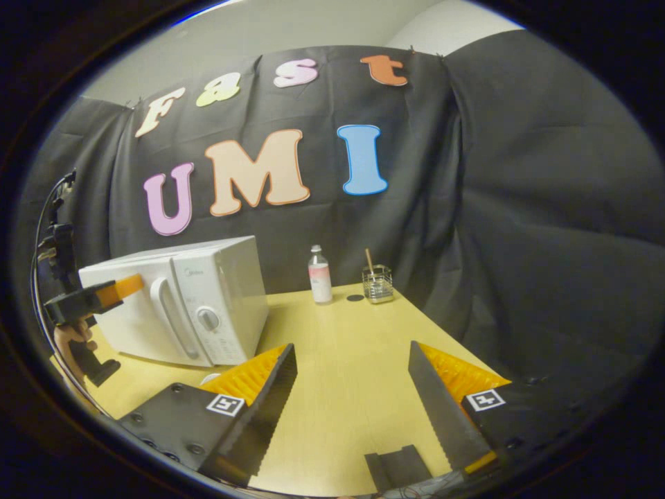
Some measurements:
the yellow worktop located at x=348, y=374 vs the surface at x=342, y=403, which is further away -> The yellow worktop located at x=348, y=374.
i need the depth for the stick located at x=369, y=258
I need it in inches. -> 28.4 inches.
Work out how far the stick located at x=369, y=258 is from the yellow worktop located at x=348, y=374. I need it in inches. -> 18.3 inches.
Say the depth of the surface at x=305, y=147. I need it in inches. -> 27.5 inches.
From where this photo was taken, how far away is the surface at x=229, y=224? I need it in inches. -> 28.6 inches.
Tell me the distance from the camera to the surface at x=353, y=292. I need it in inches. -> 29.5 inches.
Depth of the surface at x=336, y=280 from the viewer? I need it in inches. -> 31.9 inches.
